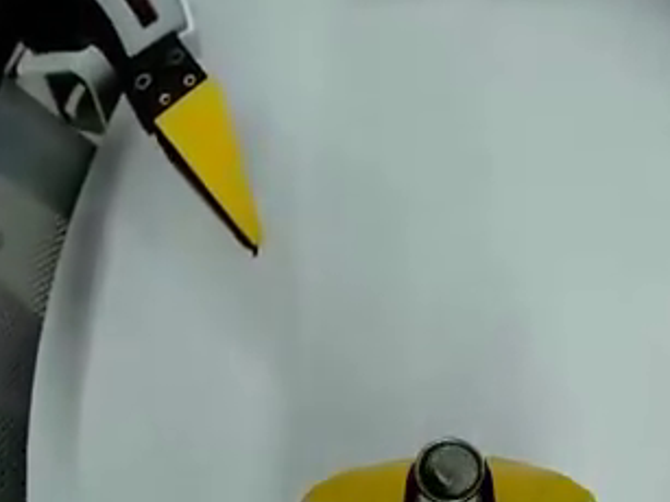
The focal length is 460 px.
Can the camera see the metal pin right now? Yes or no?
Yes.
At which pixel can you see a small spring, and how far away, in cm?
Can't see any small spring.
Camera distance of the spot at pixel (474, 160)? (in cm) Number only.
19.2
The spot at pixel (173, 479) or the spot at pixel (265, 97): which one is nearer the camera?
spot at pixel (173, 479)
